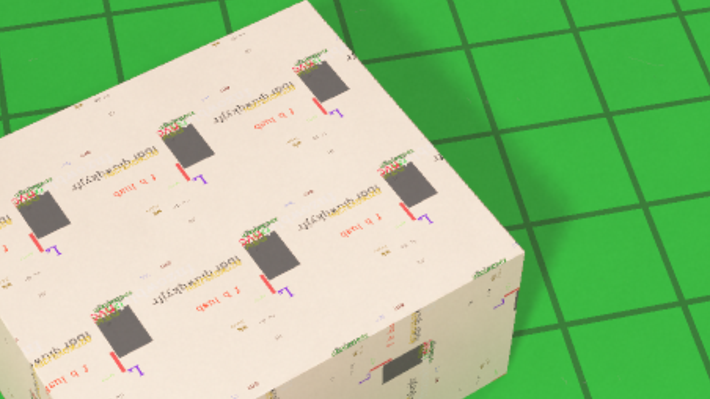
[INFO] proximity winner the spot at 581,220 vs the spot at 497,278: the spot at 497,278
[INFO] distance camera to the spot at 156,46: 872 mm
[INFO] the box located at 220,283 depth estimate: 683 mm
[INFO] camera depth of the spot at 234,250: 692 mm
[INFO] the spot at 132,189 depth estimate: 709 mm
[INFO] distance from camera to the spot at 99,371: 659 mm
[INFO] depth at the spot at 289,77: 745 mm
